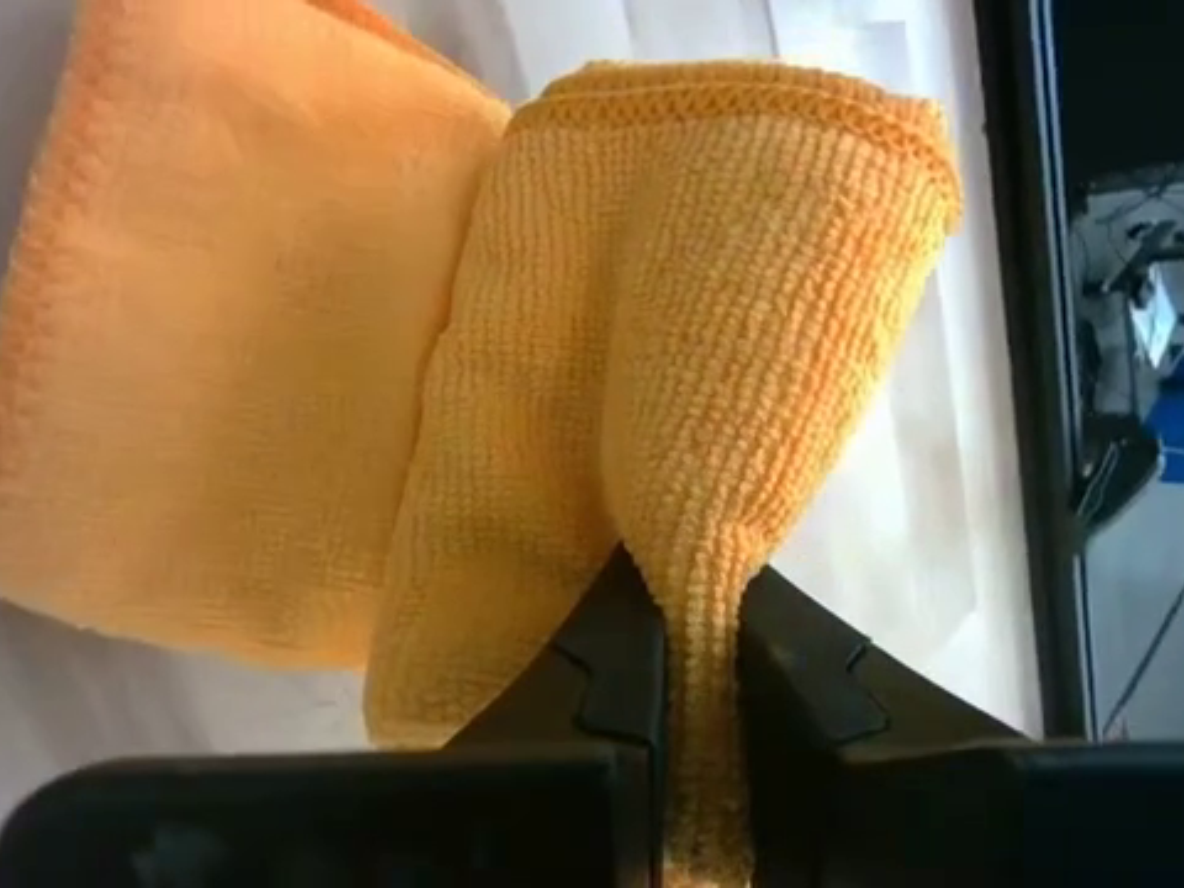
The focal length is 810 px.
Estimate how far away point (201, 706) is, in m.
0.131
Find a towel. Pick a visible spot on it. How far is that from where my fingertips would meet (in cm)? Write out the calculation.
Where the fingertips would meet: at (703, 578), depth ≈ 10.9 cm
Towel: at (423, 344), depth ≈ 12.2 cm
Ahead = object depth - fingertip depth = 12.2 - 10.9 = 1.3 cm
Right of the fingertips ≈ -4.1 cm
Down from the fingertips ≈ -3.3 cm
Total distance = √(ahead² + right² + down²) = √(1.3² + (-4.1)² + (-3.3)²) = 5.4 cm
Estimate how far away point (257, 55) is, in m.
0.114
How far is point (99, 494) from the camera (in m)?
0.107
